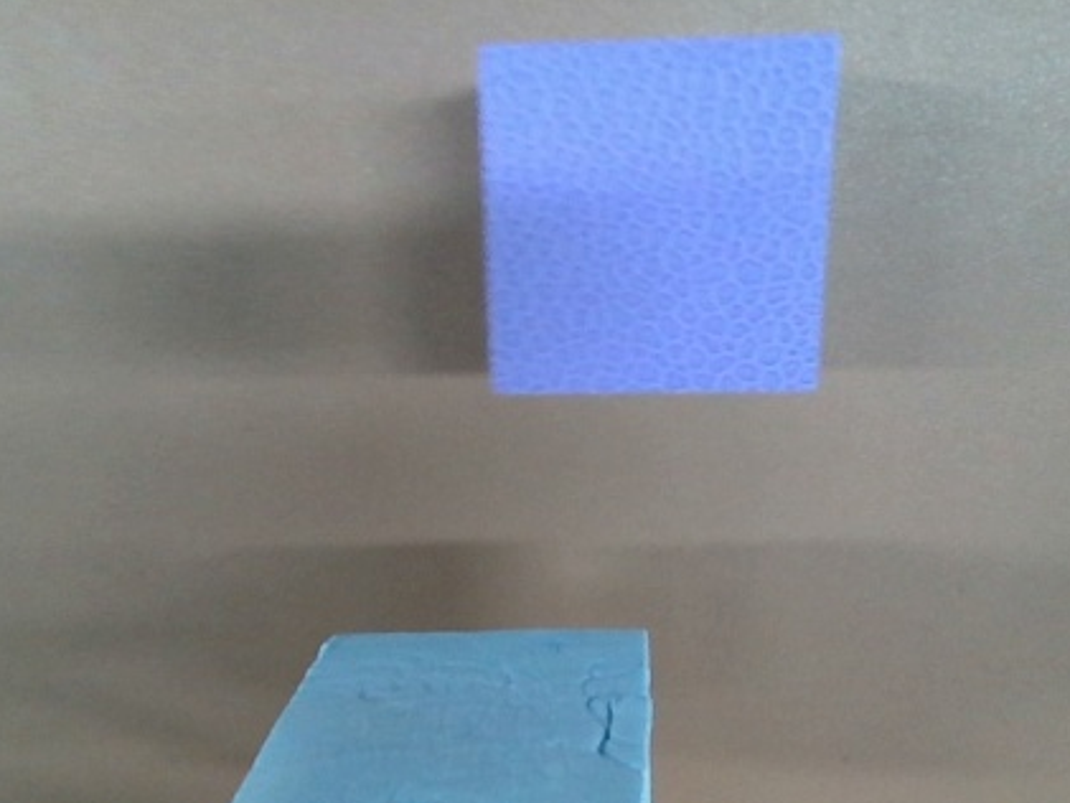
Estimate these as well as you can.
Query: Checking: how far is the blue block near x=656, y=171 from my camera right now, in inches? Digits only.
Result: 6.4
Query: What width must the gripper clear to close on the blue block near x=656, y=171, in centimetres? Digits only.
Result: 5.7
